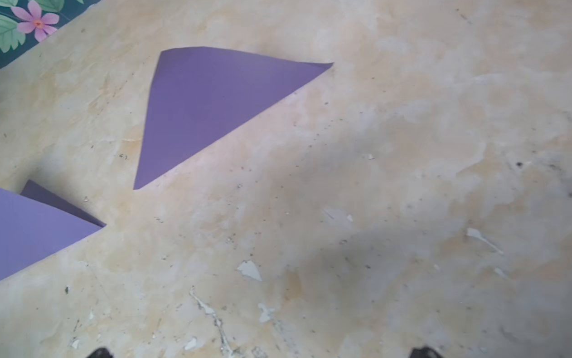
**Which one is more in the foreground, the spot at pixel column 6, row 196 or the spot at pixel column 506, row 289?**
spot at pixel column 506, row 289

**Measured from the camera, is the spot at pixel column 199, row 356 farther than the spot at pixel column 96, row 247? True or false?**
False

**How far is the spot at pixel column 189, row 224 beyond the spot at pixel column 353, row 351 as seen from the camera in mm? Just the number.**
61

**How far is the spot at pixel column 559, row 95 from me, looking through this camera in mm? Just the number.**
206

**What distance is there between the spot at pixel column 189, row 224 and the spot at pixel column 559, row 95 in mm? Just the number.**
261

